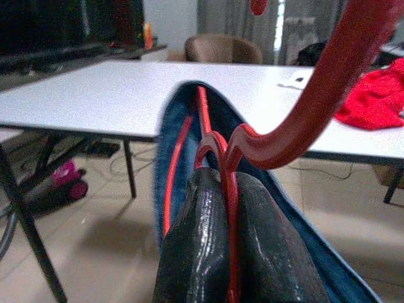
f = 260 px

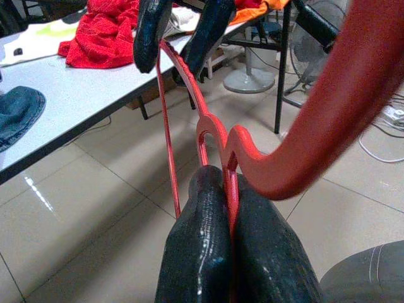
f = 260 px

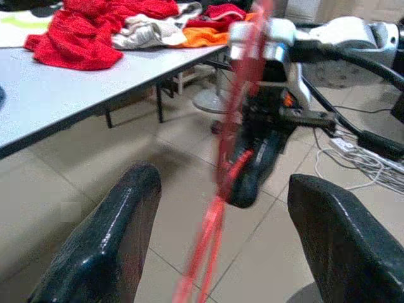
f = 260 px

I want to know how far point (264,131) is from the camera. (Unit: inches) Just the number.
8.8
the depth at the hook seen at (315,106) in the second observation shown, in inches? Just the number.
2.2
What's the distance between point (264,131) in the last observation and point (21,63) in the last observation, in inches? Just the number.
19.7
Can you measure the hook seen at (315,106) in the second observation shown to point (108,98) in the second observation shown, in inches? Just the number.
15.9
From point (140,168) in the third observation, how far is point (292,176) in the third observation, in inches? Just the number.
2.3
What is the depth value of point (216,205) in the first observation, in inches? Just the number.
2.7
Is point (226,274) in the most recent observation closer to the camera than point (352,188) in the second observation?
Yes
